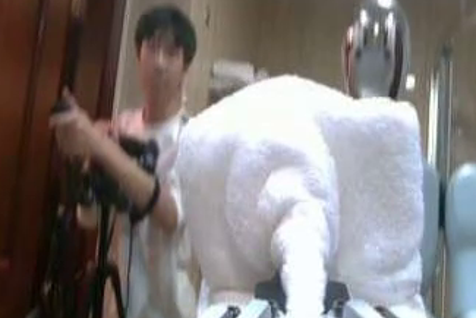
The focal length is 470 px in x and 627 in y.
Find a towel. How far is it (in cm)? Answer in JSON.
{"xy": [302, 175], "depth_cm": 18.9}
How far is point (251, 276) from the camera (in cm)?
20.2
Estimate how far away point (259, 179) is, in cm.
19.4
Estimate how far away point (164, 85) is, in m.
1.452
